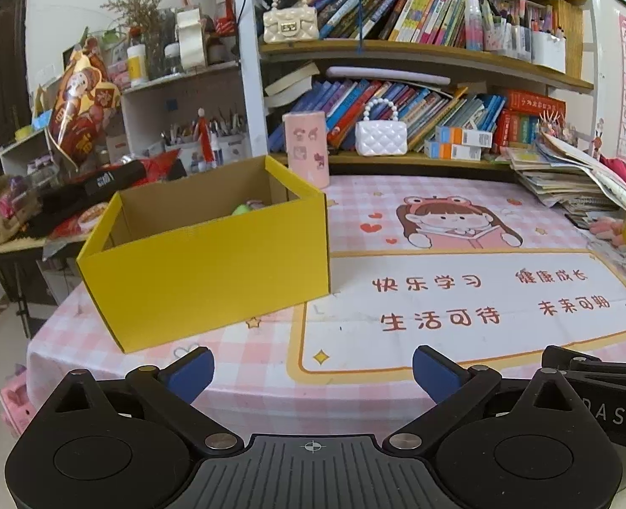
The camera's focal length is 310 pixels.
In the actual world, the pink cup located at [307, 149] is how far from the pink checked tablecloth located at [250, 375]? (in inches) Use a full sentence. As the crow flies, the pink cup located at [307, 149] to the pink checked tablecloth located at [250, 375] is 18.4 in.
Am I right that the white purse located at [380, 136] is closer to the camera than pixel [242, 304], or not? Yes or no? no
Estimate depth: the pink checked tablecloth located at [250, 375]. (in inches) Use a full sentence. The pink checked tablecloth located at [250, 375] has a depth from the camera of 10.1 in.
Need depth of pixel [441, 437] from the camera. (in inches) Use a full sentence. In this image, the depth of pixel [441, 437] is roughly 2.3 in.
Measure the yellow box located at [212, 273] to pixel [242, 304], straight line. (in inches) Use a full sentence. In the real scene, the yellow box located at [212, 273] and pixel [242, 304] are separated by 1.9 in, point to point.
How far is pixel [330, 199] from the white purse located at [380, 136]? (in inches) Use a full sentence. As the crow flies, pixel [330, 199] to the white purse located at [380, 136] is 9.4 in.
